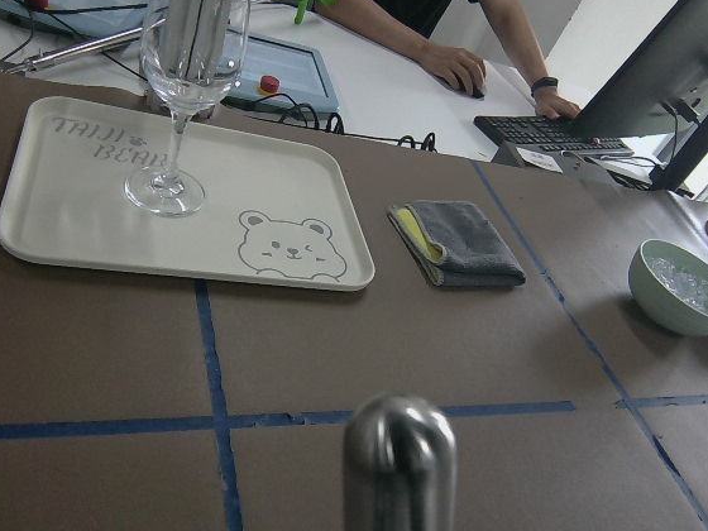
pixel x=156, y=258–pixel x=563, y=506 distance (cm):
36.8
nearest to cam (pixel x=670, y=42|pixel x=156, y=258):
pixel x=156, y=258
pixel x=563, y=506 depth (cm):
44.2
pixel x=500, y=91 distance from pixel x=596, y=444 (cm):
108.4
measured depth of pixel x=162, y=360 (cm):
40.6
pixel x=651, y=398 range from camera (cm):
57.9
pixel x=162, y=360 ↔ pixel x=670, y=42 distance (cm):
84.2
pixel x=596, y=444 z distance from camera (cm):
50.3
